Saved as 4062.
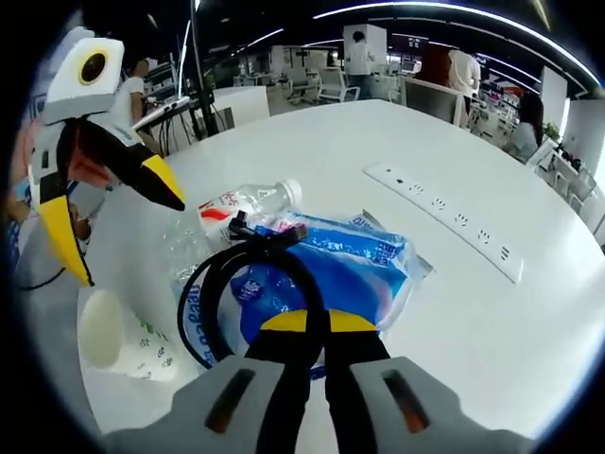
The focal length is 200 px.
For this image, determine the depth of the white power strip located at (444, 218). 22.6 centimetres
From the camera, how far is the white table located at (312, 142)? 40.8 centimetres
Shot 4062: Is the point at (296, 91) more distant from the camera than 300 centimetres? Yes
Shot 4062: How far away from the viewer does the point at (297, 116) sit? 57.6 centimetres
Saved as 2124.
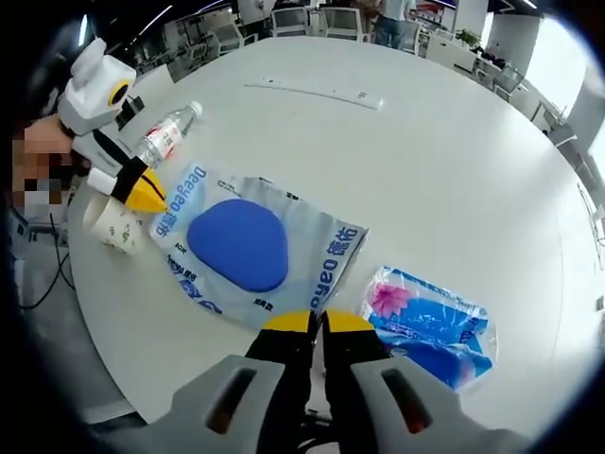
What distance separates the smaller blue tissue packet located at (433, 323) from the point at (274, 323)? 12.2 centimetres
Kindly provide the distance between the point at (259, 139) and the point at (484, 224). 30.7 centimetres
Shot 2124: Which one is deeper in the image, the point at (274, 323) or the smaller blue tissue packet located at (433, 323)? The smaller blue tissue packet located at (433, 323)
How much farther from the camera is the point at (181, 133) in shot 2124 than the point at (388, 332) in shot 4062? 11.5 centimetres
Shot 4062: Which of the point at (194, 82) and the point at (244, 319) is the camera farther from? The point at (194, 82)
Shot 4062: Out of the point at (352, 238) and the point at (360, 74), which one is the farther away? The point at (360, 74)
